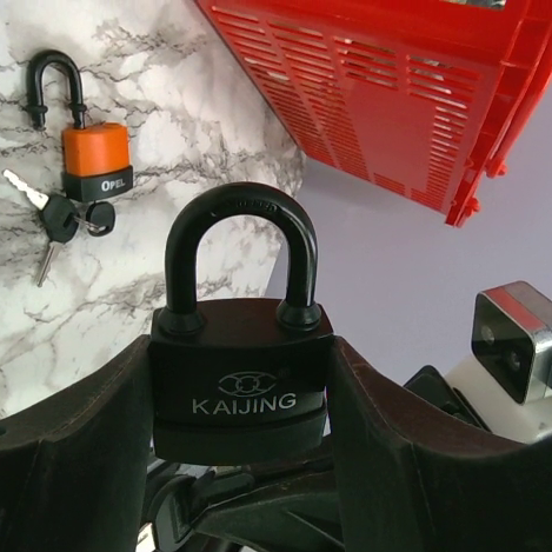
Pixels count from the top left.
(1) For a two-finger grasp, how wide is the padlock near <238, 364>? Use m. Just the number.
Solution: 0.05
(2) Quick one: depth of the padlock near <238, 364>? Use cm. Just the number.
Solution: 13
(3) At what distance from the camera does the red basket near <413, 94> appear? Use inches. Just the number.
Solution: 12
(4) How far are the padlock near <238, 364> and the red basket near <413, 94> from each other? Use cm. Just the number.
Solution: 26
